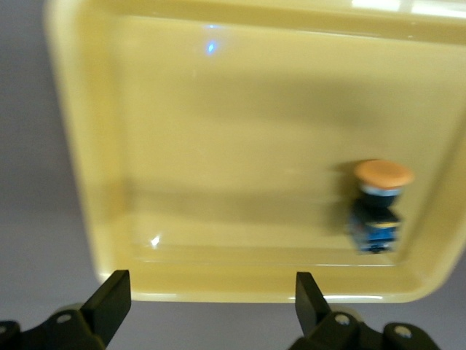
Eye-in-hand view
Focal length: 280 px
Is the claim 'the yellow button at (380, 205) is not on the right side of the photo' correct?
no

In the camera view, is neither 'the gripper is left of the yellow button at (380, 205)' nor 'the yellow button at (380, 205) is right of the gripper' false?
yes

